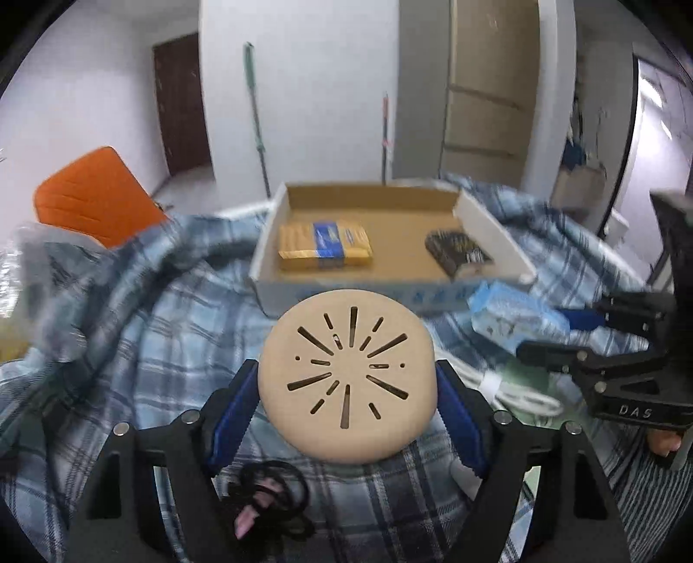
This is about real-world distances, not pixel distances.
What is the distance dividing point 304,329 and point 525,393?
0.144 metres

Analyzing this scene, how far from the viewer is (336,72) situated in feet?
3.137

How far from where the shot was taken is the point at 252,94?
0.921m

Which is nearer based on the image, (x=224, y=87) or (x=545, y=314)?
(x=545, y=314)

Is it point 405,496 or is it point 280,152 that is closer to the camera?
point 405,496

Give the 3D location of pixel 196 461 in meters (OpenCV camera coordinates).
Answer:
(-0.041, 0.046, 0.053)

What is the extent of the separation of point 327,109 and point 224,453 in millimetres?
1386

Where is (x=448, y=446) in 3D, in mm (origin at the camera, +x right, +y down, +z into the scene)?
(59, 90, 127)

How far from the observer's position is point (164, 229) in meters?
0.201

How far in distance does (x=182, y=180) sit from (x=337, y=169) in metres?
2.799

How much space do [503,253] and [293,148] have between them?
1223 mm

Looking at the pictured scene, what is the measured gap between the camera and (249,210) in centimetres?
35.8

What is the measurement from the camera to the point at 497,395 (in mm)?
134

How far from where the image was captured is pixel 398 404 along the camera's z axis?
96 millimetres

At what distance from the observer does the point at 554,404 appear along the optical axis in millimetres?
122

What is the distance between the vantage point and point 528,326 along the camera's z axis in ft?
0.475

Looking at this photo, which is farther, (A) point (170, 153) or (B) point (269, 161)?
(A) point (170, 153)
